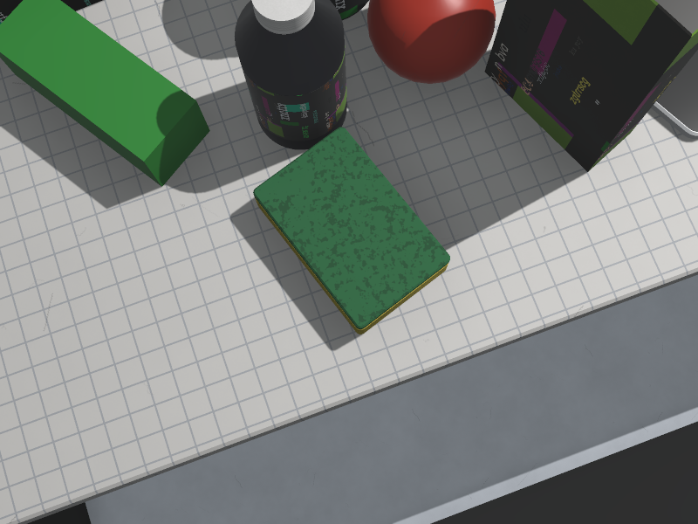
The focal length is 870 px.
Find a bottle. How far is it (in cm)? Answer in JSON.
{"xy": [294, 68], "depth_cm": 43.9}
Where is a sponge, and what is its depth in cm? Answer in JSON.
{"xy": [352, 230], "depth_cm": 49.7}
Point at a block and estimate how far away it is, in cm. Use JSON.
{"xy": [102, 86], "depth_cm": 49.9}
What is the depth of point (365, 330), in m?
0.50
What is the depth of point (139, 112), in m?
0.49
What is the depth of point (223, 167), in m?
0.54
